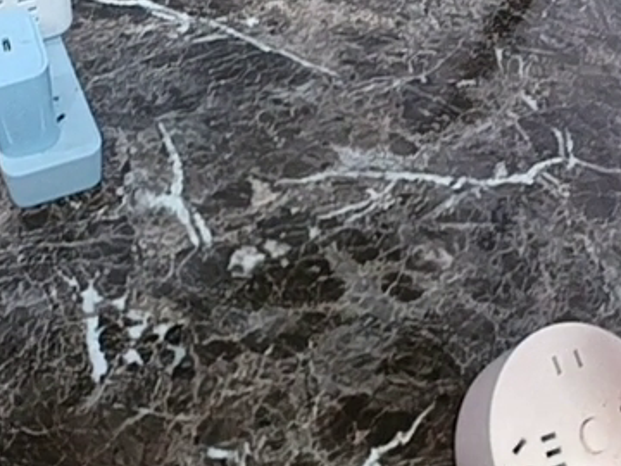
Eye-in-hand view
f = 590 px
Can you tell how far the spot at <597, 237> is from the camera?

~12.2 inches

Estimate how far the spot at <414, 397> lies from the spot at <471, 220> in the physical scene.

~4.0 inches

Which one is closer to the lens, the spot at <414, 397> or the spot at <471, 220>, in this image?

The spot at <414, 397>

